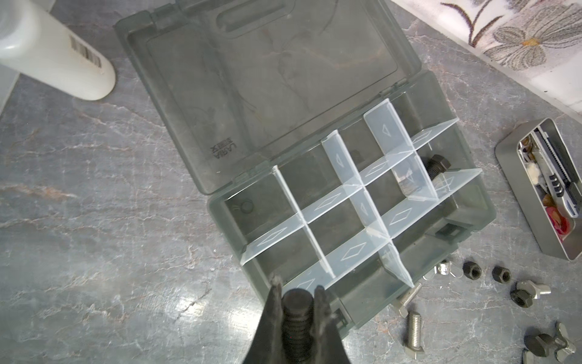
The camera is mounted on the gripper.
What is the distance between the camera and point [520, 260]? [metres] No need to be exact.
0.33 m
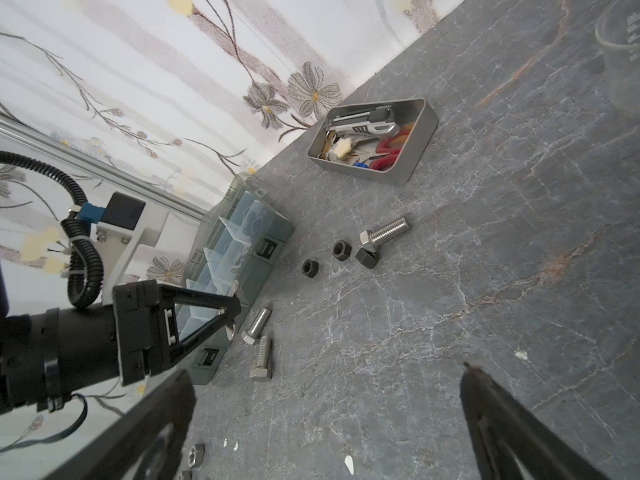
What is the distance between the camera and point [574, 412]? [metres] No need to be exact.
0.15 m
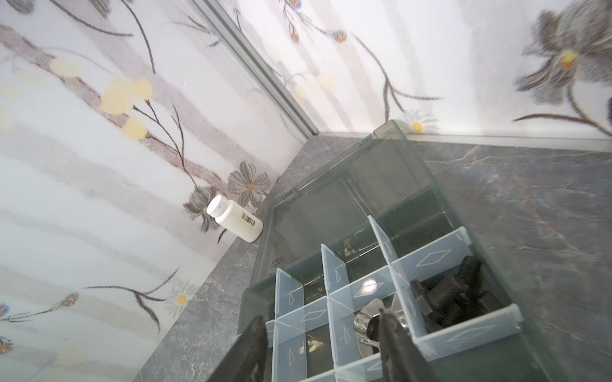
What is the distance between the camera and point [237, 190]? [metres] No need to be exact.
0.61 m
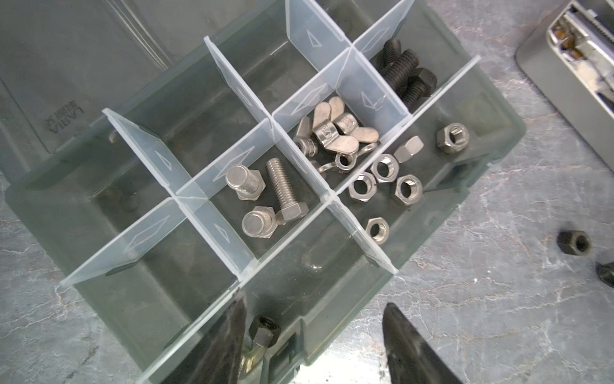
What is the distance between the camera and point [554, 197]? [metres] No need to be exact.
0.22 m
